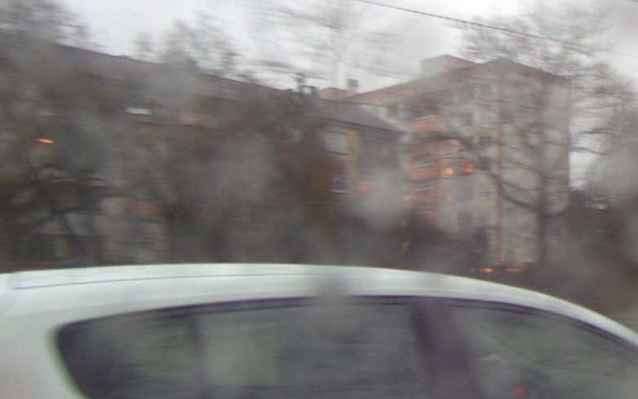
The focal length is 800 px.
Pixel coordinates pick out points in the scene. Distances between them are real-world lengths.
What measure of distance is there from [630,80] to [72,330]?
18.3 feet

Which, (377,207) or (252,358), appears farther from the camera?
(377,207)

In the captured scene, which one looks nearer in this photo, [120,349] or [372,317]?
[120,349]

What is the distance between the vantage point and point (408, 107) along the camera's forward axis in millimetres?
16507

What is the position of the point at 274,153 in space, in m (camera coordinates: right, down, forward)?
(-1.69, -1.77, 34.39)

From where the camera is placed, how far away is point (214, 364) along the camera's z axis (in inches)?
88.1

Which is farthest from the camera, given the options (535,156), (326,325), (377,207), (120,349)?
(377,207)

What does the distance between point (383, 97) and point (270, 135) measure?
1782 cm

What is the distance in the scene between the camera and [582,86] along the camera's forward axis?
6.77 meters

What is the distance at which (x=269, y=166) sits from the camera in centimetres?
3434

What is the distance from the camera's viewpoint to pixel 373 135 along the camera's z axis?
6577 centimetres

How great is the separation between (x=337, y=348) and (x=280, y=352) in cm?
15

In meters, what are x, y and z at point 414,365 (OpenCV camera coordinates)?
(0.26, 0.44, 2.20)

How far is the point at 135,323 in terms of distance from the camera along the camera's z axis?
2077mm

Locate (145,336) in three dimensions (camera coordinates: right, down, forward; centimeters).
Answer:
(-40, 32, 202)

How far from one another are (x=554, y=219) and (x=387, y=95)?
2248 centimetres

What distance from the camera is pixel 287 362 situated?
2.15 metres

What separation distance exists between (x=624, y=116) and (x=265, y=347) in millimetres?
5226

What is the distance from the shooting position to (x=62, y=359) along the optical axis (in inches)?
83.1

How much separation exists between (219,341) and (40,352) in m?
0.40

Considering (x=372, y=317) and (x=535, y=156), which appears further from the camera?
(x=535, y=156)

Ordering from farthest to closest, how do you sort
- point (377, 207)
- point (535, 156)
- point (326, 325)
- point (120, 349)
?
point (377, 207) > point (535, 156) > point (326, 325) > point (120, 349)

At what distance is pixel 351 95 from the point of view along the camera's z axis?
16.0 metres
